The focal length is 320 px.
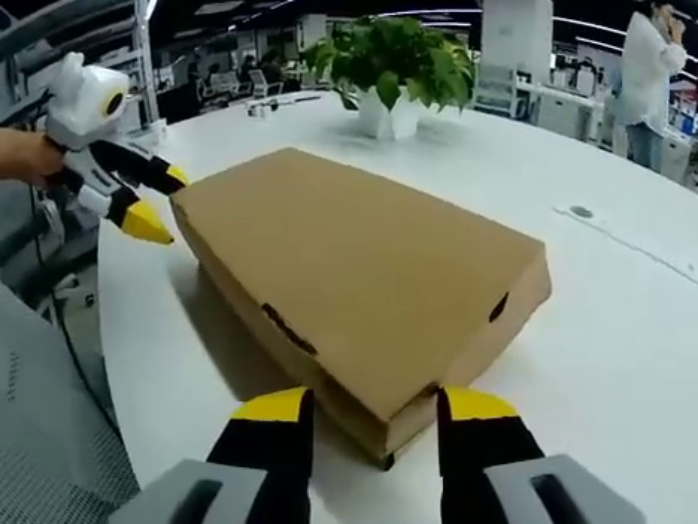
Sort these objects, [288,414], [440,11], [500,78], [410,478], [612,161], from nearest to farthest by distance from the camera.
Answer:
1. [288,414]
2. [410,478]
3. [612,161]
4. [500,78]
5. [440,11]

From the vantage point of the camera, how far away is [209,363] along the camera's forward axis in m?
0.228

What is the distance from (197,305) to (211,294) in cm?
1.8

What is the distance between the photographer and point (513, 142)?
666 millimetres

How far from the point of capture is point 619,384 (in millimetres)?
167

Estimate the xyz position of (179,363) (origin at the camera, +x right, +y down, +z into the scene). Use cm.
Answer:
(-14.3, 8.5, 22.7)

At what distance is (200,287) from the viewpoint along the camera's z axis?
304 millimetres

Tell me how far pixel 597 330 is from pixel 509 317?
165mm

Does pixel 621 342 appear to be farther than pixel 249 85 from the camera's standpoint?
No

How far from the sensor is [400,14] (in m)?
4.890

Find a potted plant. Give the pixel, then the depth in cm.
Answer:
(394,64), 52.9 cm

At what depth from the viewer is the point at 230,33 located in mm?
4980

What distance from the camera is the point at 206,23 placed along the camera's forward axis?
4.615 m

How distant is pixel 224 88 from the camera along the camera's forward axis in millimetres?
5053

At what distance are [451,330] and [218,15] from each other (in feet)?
24.190

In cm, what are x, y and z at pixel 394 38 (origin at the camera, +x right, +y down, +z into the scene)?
(7.9, -42.7, 48.4)

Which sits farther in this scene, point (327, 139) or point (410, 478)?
point (327, 139)

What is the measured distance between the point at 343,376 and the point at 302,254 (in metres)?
0.076
